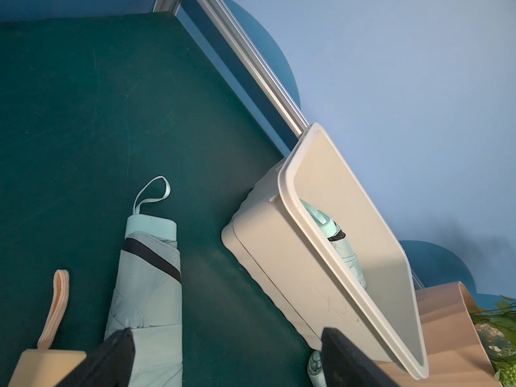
Input: After going 20 centimeters forward, am I still short of the mint-green folded umbrella @ (149,285)?
(a) No
(b) Yes
Output: a
Input: Relative to the gripper, how far over to the left or right is the mint-green folded umbrella @ (149,285)?
(a) right 7 centimeters
(b) left 7 centimeters
Output: b
